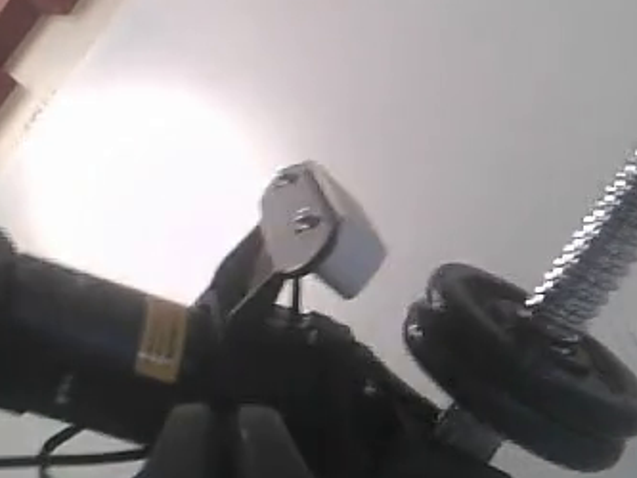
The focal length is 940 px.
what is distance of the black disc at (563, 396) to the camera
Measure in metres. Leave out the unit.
0.282
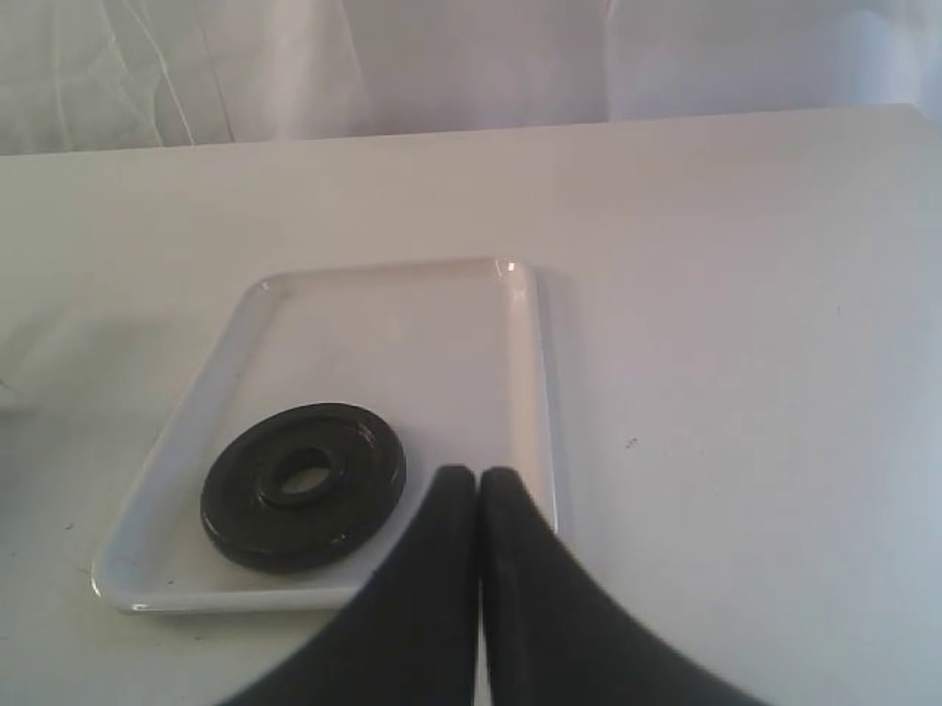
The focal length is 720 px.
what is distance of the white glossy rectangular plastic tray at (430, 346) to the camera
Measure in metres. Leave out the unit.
0.412
